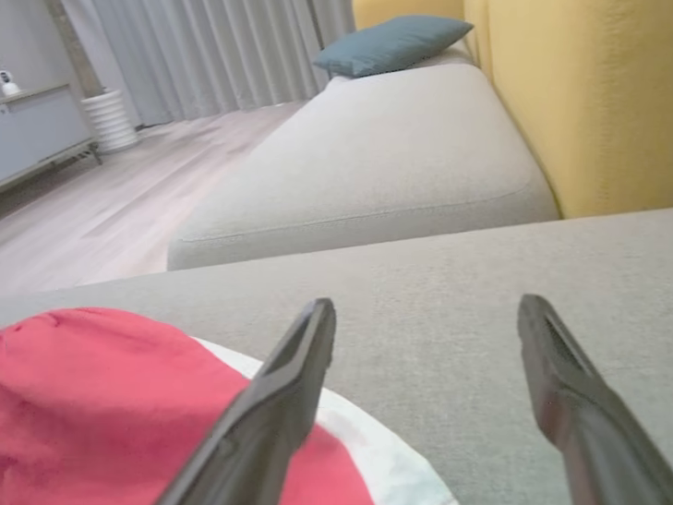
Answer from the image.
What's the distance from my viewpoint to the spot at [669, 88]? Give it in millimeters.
The spot at [669, 88] sits about 395 millimeters away.
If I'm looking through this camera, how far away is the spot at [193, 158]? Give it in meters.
About 2.740 meters.
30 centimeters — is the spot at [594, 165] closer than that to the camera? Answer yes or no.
no
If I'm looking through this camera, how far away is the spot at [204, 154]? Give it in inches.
107.3 inches.
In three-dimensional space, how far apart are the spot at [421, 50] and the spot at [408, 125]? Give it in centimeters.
Approximately 91.3 centimeters.
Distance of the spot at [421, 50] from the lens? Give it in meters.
Approximately 1.571 meters.
